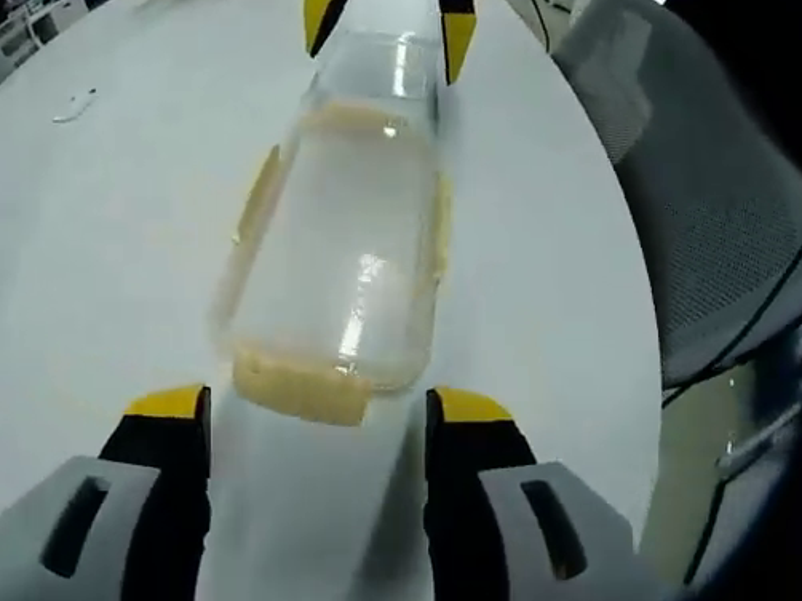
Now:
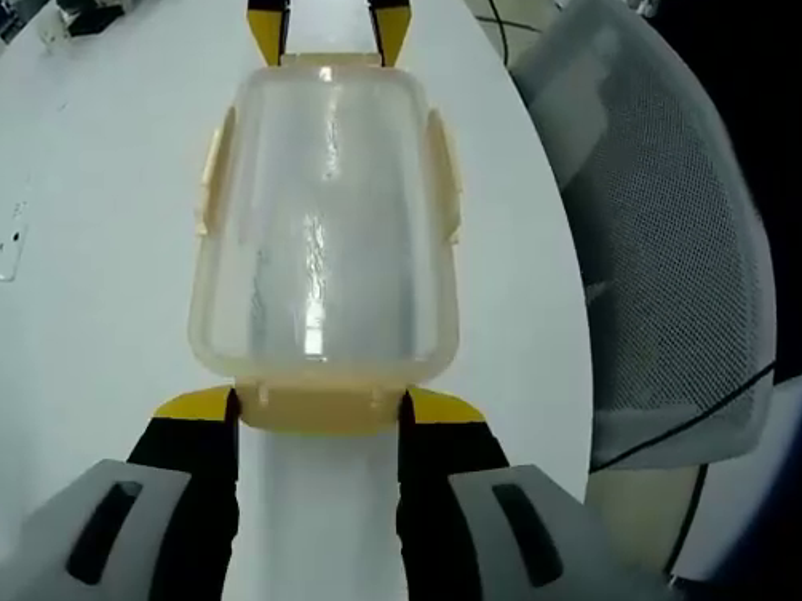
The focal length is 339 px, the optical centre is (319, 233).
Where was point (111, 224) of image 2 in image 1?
[193, 81]
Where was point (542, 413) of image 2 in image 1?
[604, 288]
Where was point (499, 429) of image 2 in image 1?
[561, 288]
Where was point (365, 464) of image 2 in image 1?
[407, 283]
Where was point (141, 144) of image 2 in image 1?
[235, 43]
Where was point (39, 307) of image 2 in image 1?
[92, 135]
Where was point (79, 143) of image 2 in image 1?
[176, 43]
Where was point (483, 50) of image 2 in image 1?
[531, 40]
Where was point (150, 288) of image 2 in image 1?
[217, 115]
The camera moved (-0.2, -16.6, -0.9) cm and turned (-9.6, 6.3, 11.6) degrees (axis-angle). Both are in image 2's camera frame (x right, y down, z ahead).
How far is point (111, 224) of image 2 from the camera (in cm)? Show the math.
In image 1: (193, 81)
Lens distortion: too large to triangulate
Depth ~ 27.5 cm
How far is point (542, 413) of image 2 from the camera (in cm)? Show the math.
In image 1: (604, 288)
Lens distortion: too large to triangulate
Depth ~ 19.0 cm
